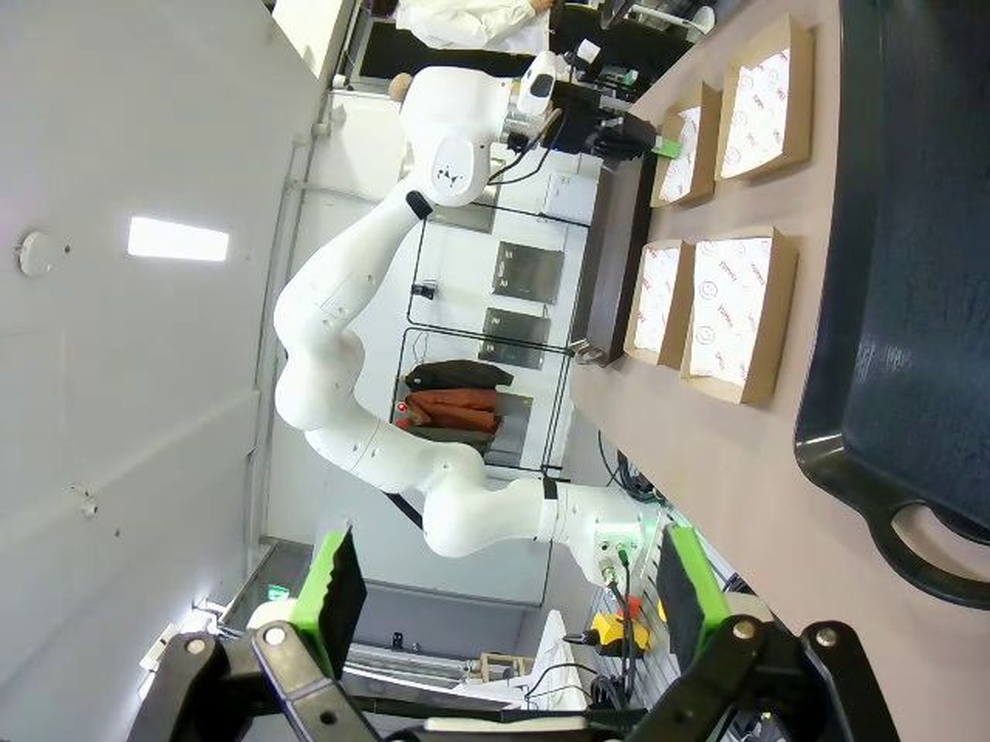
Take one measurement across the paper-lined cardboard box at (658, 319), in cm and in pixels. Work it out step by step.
True size: about 15.0 cm
Endpoints: (651, 364), (673, 240)
Apparent size = sqrt((673 - 651)^2 + (364 - 240)^2) = 126 px
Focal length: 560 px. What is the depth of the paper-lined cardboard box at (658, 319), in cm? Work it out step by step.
Depth = focal length * true size / apparent size = 560 * 15.0 / 126 = 66.7 cm
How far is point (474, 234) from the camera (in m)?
4.32
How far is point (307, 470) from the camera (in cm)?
428.2
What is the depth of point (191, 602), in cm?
311.9
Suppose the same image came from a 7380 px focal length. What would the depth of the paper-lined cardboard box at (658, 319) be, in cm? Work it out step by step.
Depth = focal length * true size / apparent size = 7380 * 15.0 / 126 = 878.6 cm
